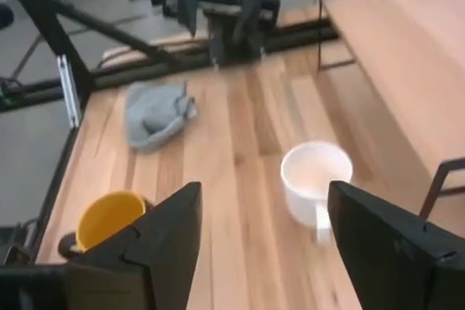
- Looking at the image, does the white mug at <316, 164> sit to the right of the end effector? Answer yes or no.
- yes
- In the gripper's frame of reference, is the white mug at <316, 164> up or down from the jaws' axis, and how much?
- Down 0.14 m.
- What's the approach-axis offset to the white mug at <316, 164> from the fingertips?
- Roughly 0.31 m.
